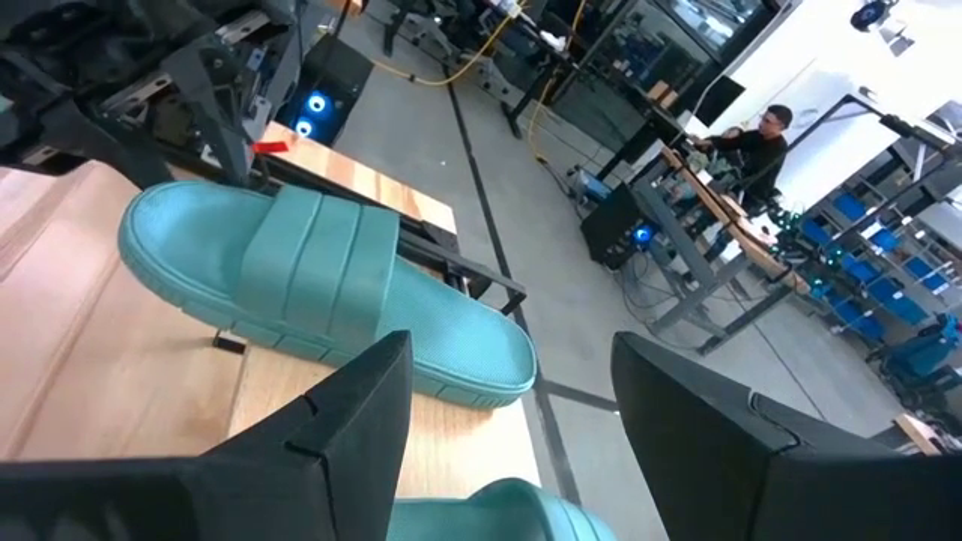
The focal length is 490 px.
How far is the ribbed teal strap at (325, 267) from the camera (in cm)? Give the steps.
True size ≈ 7.0 cm
Opposite edges: (248, 246), (387, 285)
Size in the image = √((387 − 248)² + (285 − 246)²) = 144 px
Distance from the camera = focal length × true size / size in the image = 490 × 7.0 / 144 = 23.8 cm
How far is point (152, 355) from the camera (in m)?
0.37
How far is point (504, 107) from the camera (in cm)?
466.8
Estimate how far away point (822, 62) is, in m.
4.24
